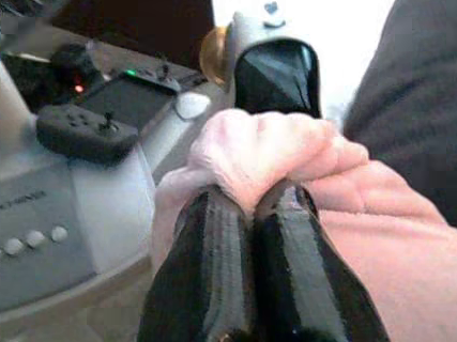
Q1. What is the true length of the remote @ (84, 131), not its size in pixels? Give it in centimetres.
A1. Looks like 9.4 cm.

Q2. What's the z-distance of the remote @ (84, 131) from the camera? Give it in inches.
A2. Roughly 16.1 in from the viewpoint.

